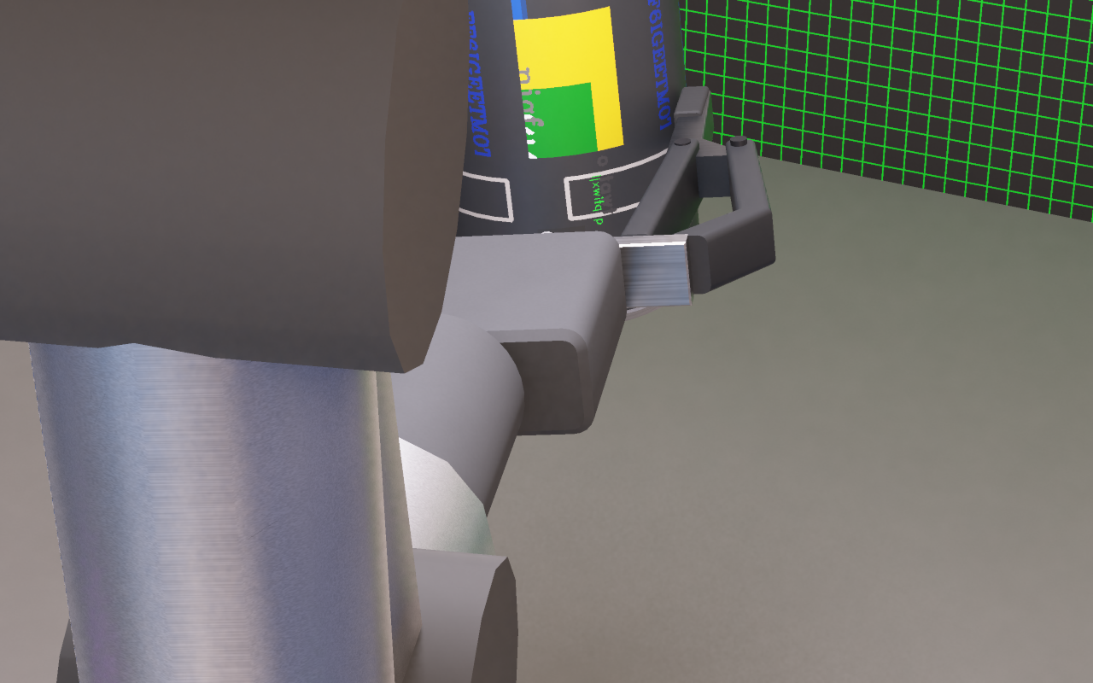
in the picture how much farther away pixel (471, 62) is than pixel (381, 249)
Answer in inches. A rough figure will do.
Around 17 inches, I think.
in the picture how much farther away pixel (423, 577) is than pixel (86, 566)
Answer in inches. A rough figure will do.
Around 3 inches, I think.
in the picture how much farther away pixel (422, 623) is than pixel (233, 189)
Answer in inches. A rough figure will do.
Around 5 inches, I think.
Say how far pixel (422, 623) is from pixel (381, 249). Answer in inches. A rough figure will do.
Around 6 inches, point to point.
